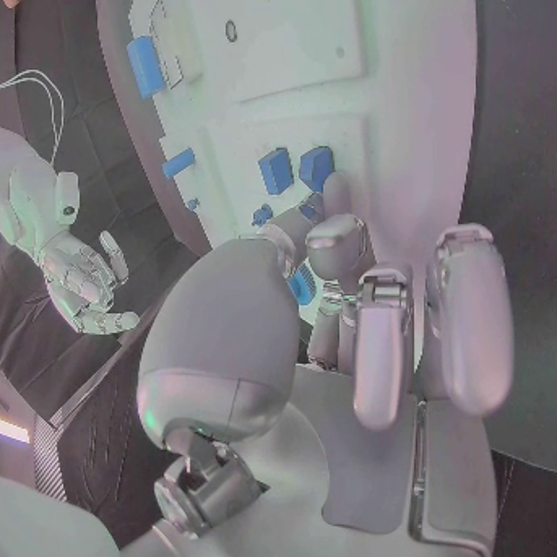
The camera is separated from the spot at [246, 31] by 10.1 cm.
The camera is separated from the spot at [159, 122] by 30.2 cm.
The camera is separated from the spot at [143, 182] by 102.0 cm.
